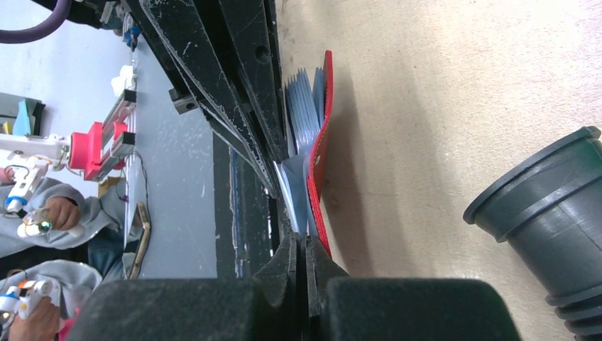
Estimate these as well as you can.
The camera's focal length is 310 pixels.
For this image, is the spot at pixel (45, 239) less than 120cm away from the camera? Answer in JSON. Answer: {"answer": true}
What's the difference between how far the spot at pixel (136, 140) is and how far the spot at pixel (215, 185) is from the camera (cm)? Answer in JSON. Answer: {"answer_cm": 32}
What's the distance from my viewpoint to the spot at pixel (241, 104) (cm)? Answer in JSON. Answer: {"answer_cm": 16}
Using depth, how far is the spot at pixel (443, 40) from the spot at pixel (45, 239) (cm)? Answer in JSON. Answer: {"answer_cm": 114}
Guess how far the spot at pixel (443, 40) is from the lens. [cm] Answer in JSON. Answer: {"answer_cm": 20}
Tell me how far into the scene the spot at pixel (466, 272) sits, measured from the camera. [cm] Answer in JSON. Answer: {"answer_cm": 18}
Please compute the straight-line distance between the spot at pixel (136, 140) and the spot at pixel (241, 104). [cm] Answer in JSON. Answer: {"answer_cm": 67}
How far from the camera would you say the spot at pixel (201, 236) is (cm)? Answer in JSON. Answer: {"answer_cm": 42}
